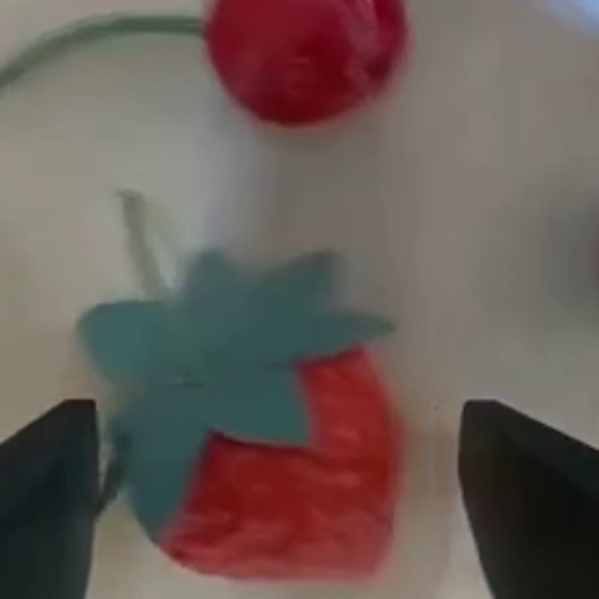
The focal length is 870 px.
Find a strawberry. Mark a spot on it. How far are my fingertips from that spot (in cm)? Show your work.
Where the fingertips would meet: pixel (306, 438), depth ≈ 10.9 cm
Strawberry: pixel (256, 424), depth ≈ 10.3 cm
Ahead = object depth − fingertip depth = 10.3 − 10.9 = -0.6 cm
Right of the fingertips ≈ -0.6 cm
Down from the fingertips ≈ -0.3 cm
Total distance = √(ahead² + right² + down²) = √((-0.6)² + (-0.6)² + (-0.3)²) = 0.9 cm
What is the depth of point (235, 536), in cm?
10.1
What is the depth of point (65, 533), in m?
0.086
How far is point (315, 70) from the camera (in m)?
0.100
